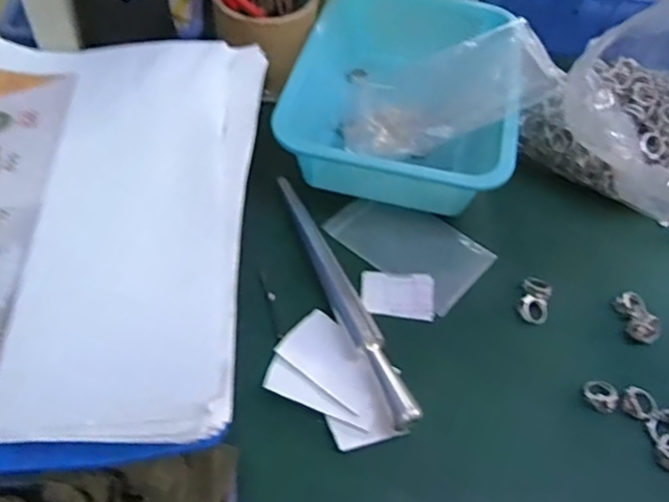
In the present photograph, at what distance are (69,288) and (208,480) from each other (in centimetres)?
13.2

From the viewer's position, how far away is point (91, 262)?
354mm

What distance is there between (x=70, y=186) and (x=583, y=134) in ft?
1.34

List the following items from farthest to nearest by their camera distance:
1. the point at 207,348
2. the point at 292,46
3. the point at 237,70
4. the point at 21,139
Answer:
1. the point at 292,46
2. the point at 237,70
3. the point at 21,139
4. the point at 207,348

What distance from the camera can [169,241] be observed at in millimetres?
355

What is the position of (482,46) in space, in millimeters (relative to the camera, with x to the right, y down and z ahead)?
(144, -199, 576)

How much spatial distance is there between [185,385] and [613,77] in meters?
0.45

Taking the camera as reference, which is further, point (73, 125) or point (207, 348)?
point (73, 125)

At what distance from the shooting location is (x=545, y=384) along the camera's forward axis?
0.44 metres

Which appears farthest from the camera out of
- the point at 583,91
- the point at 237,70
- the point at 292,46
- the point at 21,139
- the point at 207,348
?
the point at 292,46

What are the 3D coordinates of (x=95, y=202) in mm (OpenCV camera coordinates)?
(-148, -30, 374)

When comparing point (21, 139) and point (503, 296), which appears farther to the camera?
point (503, 296)

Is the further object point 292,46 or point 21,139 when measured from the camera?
point 292,46

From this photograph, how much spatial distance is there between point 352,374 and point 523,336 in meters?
0.14

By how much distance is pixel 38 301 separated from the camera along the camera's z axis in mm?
341

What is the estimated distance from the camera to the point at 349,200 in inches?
20.67

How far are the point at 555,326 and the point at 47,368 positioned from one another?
349mm

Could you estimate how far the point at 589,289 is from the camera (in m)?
0.48

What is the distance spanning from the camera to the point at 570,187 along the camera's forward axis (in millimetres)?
538

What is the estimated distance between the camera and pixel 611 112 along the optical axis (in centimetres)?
50.3

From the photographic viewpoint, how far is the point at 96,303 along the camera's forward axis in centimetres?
33.8

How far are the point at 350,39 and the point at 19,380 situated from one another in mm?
456

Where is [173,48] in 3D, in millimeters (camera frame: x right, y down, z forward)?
(-124, -157, 460)
